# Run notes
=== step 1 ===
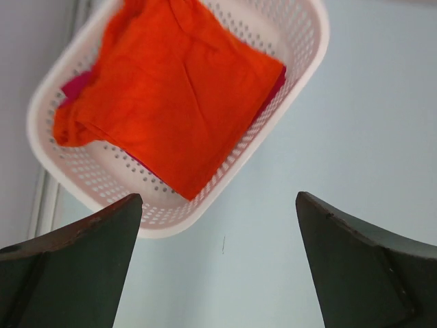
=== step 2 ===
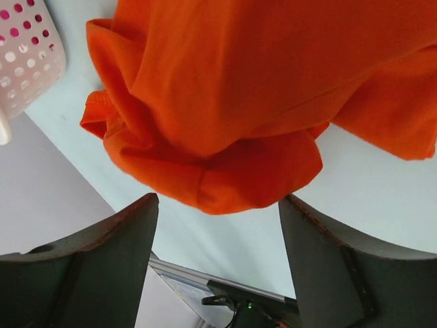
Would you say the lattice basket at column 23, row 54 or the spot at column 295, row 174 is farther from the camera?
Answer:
the lattice basket at column 23, row 54
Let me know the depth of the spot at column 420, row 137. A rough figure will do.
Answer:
4 inches
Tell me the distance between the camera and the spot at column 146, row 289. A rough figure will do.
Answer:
24 inches
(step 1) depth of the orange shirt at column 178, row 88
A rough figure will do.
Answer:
14 inches
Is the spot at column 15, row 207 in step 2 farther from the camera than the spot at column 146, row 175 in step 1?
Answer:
yes
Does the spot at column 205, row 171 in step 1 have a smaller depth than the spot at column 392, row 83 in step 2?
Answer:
no
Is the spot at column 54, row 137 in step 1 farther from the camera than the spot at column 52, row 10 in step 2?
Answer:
yes
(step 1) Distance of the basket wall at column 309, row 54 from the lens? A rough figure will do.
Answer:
13 inches
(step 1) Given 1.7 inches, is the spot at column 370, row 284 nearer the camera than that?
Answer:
no
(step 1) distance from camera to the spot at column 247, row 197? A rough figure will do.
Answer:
15 inches
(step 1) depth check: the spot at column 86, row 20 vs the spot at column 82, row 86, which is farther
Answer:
the spot at column 86, row 20
